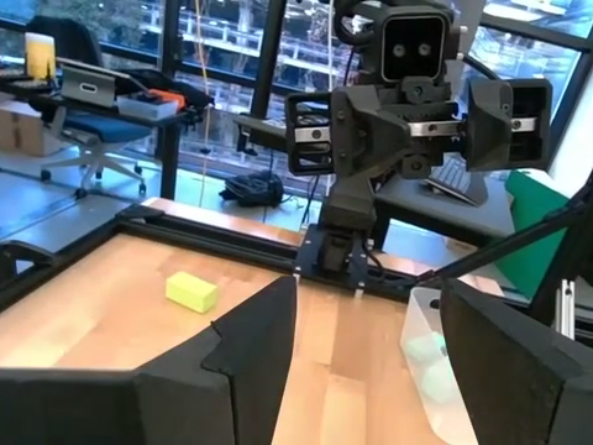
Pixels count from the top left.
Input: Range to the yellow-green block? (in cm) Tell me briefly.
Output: Relative to the camera, the yellow-green block sits at a depth of 53.2 centimeters.
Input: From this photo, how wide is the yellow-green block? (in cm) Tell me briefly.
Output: The span of the yellow-green block from edge to edge is 3.9 centimeters.
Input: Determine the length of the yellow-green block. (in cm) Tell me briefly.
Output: The longest side of the yellow-green block is approximately 6.9 centimeters.
